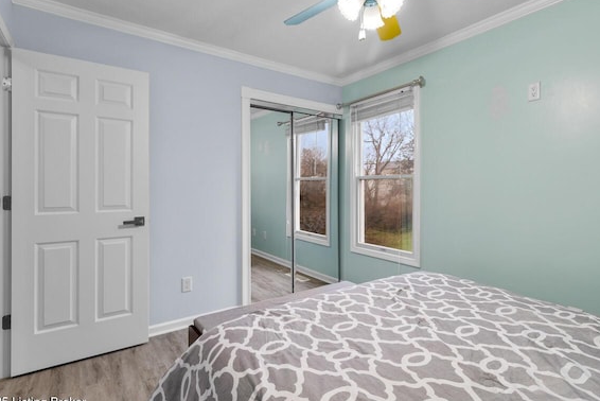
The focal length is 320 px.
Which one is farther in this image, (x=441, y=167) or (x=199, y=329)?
(x=441, y=167)

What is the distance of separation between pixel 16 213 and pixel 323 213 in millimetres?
2639

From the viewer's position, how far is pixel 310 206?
12.0 feet

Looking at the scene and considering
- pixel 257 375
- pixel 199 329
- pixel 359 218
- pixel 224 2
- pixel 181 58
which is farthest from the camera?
pixel 359 218

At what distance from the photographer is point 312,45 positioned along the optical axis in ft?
9.28

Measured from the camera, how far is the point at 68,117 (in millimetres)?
2181

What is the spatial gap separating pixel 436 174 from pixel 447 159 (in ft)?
0.53

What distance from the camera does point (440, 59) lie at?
9.00 feet

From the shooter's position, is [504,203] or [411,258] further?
[411,258]

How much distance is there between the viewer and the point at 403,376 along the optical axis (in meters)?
1.01

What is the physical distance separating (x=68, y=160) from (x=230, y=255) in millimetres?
1451

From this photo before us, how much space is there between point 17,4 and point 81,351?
7.56 feet

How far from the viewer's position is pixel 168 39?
8.70 feet

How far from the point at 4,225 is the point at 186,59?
1.74 meters

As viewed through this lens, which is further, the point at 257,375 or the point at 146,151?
the point at 146,151

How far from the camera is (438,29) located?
2525 mm

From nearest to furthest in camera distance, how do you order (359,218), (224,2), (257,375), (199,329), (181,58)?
(257,375), (199,329), (224,2), (181,58), (359,218)

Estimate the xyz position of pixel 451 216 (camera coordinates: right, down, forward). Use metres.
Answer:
(1.28, 0.14, 2.71)

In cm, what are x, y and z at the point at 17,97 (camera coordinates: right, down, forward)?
(-172, -63, 202)

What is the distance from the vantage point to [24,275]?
207 centimetres

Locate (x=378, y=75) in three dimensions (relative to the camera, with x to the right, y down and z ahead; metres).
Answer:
(0.82, -1.30, 3.33)

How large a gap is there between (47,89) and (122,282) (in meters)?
1.37

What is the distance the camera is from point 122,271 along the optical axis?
2384mm
